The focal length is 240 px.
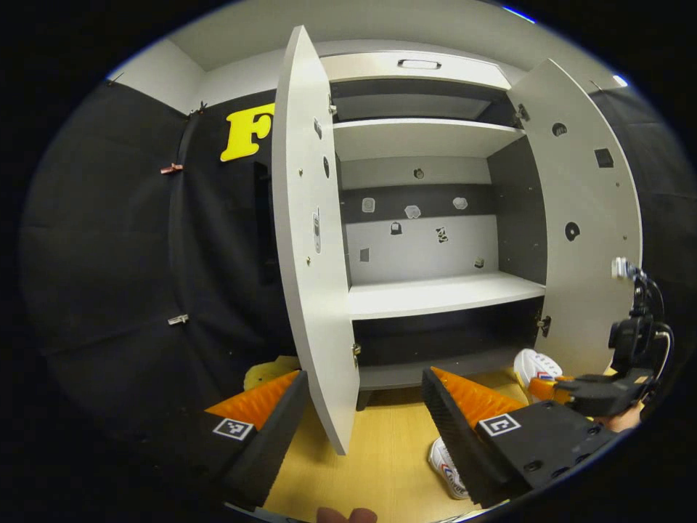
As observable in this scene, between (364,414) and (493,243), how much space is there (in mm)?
706

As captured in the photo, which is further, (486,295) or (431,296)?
(431,296)

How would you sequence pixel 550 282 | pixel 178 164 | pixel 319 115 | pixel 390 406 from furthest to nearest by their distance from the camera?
pixel 178 164 > pixel 390 406 > pixel 550 282 > pixel 319 115

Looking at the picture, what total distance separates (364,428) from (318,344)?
42.1 cm

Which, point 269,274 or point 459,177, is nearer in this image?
point 459,177

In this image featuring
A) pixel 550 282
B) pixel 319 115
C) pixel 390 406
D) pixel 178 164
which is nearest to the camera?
pixel 319 115

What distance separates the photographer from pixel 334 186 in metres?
0.390

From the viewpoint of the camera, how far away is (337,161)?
0.617 meters

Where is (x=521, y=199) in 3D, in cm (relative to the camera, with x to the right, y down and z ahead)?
(45.7, -19.1, 47.0)

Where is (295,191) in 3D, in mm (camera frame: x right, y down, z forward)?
(-50, -74, 203)

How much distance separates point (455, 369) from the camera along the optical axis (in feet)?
1.502

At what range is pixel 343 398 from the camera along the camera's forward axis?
30.6cm

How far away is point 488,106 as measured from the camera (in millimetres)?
469

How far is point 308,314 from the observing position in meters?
0.215

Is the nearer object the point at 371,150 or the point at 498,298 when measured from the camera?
the point at 498,298

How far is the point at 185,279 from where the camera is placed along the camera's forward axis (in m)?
0.799

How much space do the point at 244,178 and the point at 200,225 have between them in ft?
0.941

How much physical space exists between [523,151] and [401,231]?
45.5 centimetres

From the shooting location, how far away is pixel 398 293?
569 mm

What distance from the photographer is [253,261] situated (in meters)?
0.854

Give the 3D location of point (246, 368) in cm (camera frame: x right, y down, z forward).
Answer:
(-46.0, 53.4, 85.7)

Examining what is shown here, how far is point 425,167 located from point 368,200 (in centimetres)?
22.1

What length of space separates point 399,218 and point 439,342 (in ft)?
1.439
